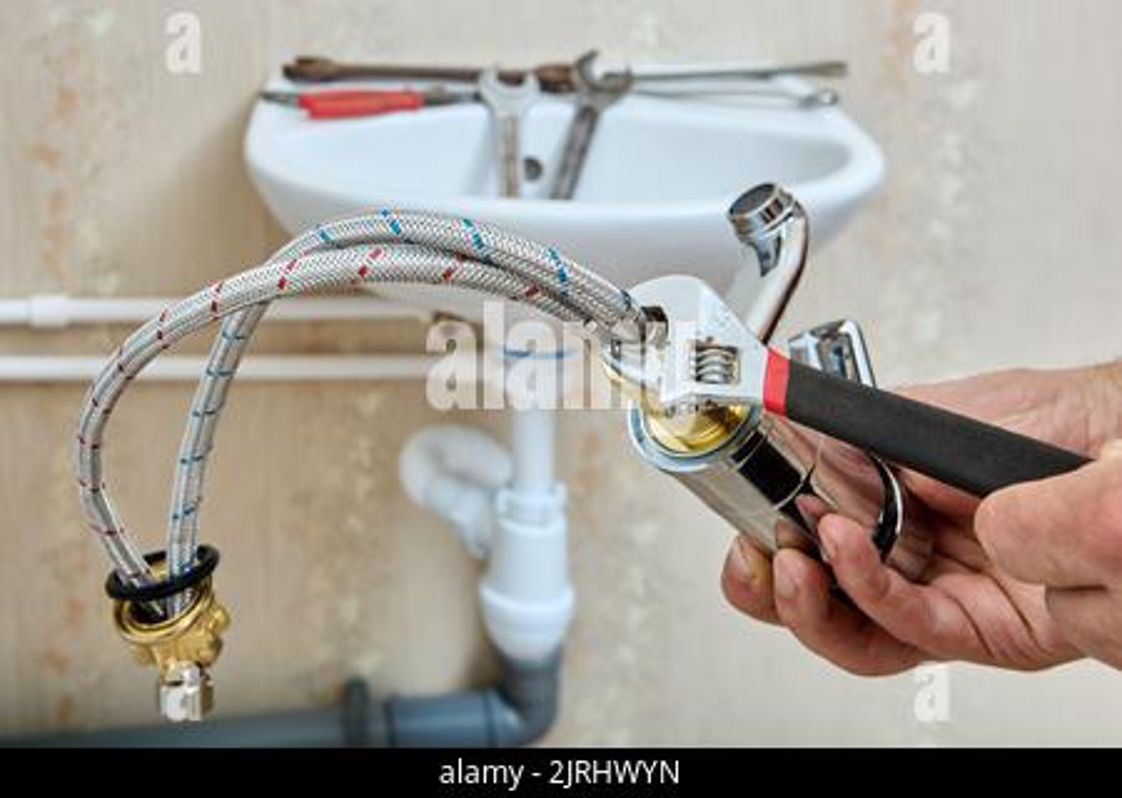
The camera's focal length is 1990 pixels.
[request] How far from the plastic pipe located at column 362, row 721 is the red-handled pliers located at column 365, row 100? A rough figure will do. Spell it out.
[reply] two feet
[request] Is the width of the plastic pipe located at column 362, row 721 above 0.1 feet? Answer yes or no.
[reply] yes
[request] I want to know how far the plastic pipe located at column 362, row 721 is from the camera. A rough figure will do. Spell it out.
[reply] six feet
